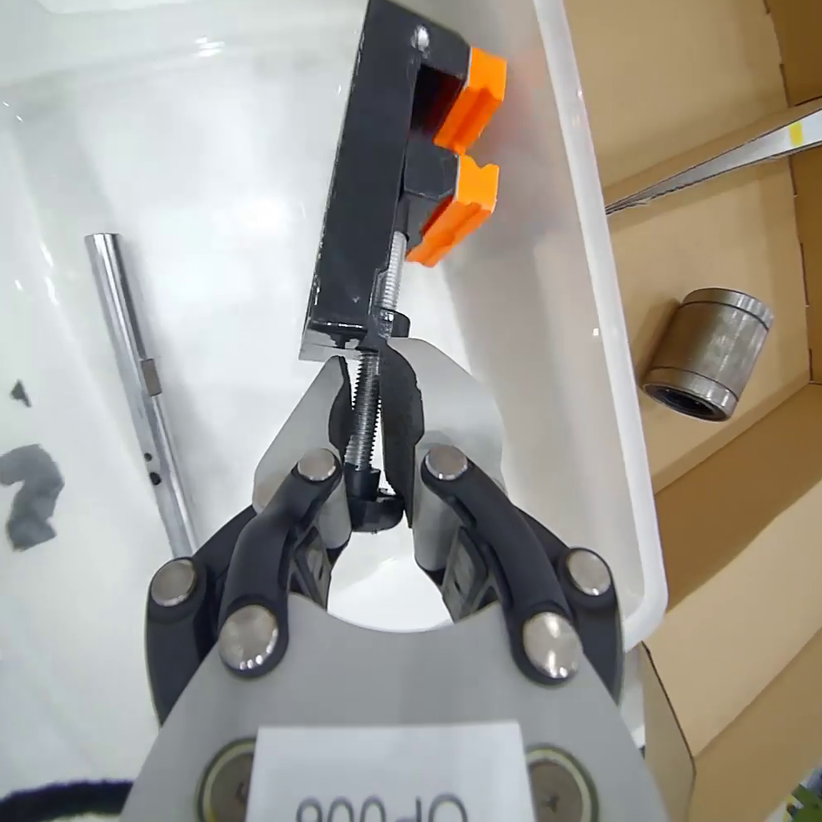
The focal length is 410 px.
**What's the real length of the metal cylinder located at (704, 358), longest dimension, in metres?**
0.082

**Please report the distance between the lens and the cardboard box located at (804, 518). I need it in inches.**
10.0

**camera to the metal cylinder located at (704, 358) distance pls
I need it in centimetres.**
23.2

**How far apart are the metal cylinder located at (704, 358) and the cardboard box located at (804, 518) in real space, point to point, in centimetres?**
14.5

